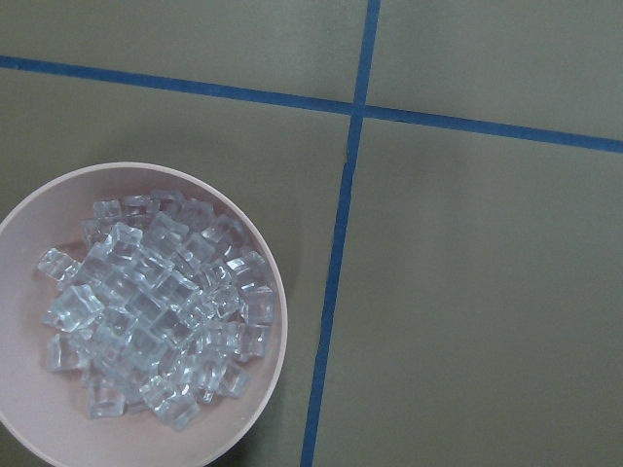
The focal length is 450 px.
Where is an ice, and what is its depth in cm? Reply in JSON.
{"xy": [63, 359], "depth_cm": 33.0}
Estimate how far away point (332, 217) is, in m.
0.38
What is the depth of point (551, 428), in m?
0.37
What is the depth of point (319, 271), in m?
0.38
